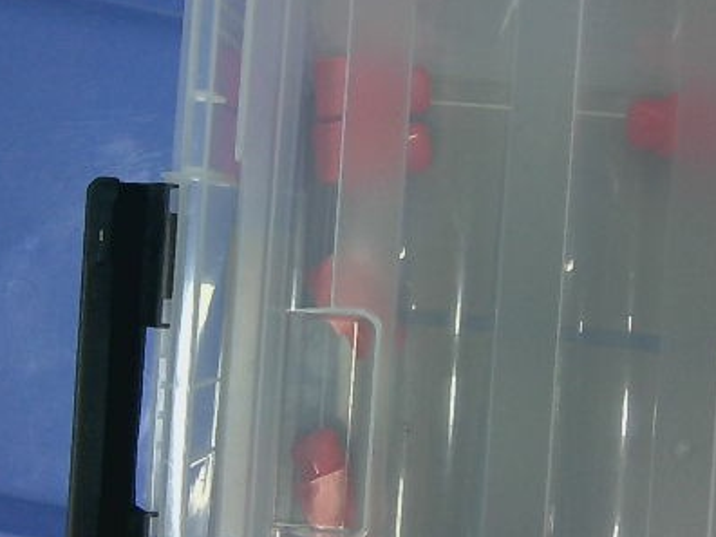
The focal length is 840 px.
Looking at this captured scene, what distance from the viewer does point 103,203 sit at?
0.985 ft

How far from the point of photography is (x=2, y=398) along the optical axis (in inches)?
19.06

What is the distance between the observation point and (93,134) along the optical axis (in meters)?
0.478

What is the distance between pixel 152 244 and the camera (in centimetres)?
30.9

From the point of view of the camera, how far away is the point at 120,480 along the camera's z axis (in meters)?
0.312

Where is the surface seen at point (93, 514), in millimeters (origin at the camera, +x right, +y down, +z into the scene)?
(-93, 87, 307)

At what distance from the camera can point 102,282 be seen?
0.303 m

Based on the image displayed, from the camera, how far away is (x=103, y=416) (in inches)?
12.06

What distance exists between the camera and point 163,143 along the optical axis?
47.6 cm

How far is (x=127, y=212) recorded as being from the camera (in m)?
0.305

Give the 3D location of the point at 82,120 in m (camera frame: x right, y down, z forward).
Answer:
(-0.153, -0.083, 0.478)

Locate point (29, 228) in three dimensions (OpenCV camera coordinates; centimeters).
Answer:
(-18.2, -2.2, 48.2)
